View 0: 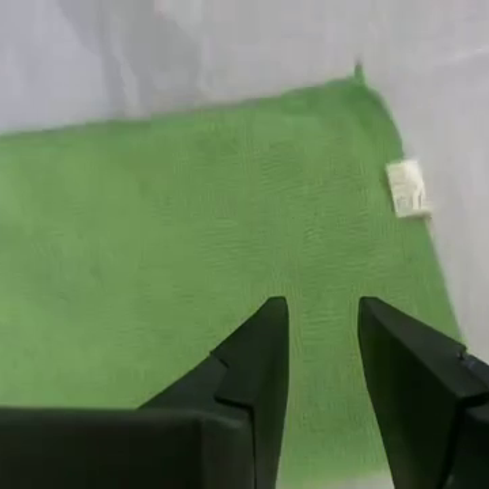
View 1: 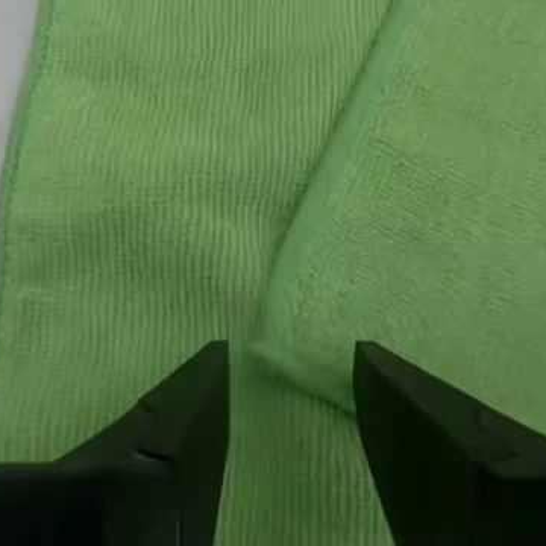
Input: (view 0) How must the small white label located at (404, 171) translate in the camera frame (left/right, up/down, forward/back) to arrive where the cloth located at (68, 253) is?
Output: Left 13.3 cm, down 3.3 cm, back 0.8 cm
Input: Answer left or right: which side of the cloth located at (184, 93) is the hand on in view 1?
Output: Right
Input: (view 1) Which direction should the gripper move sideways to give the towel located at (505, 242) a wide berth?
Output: Left
